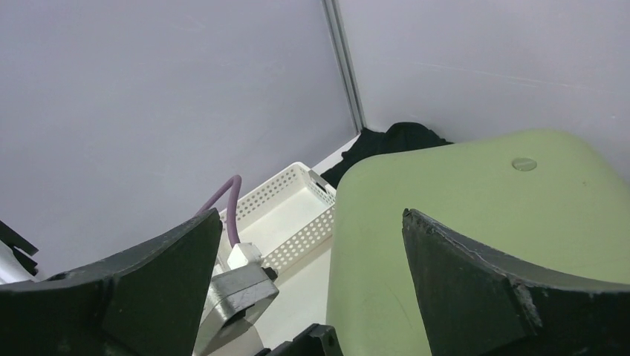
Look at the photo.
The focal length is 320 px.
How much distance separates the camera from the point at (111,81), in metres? about 0.623 m
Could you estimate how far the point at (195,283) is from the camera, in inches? about 4.6 in
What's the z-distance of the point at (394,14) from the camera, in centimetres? about 68.9 cm
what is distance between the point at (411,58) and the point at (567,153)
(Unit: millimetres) about 410 mm
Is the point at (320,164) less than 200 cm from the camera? yes
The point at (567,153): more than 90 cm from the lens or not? no
